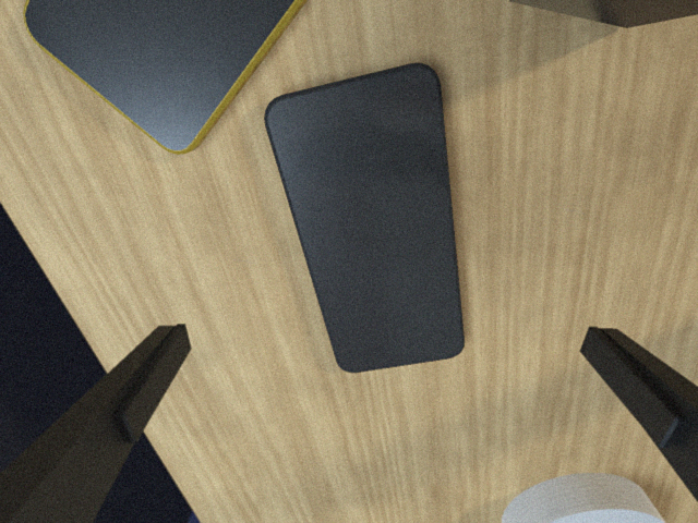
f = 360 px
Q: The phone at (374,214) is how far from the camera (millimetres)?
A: 160mm
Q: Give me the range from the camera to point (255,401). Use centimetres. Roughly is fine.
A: 23cm
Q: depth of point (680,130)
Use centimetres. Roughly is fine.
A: 15cm
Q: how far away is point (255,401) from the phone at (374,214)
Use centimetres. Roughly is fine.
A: 14cm
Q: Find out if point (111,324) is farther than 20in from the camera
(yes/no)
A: no
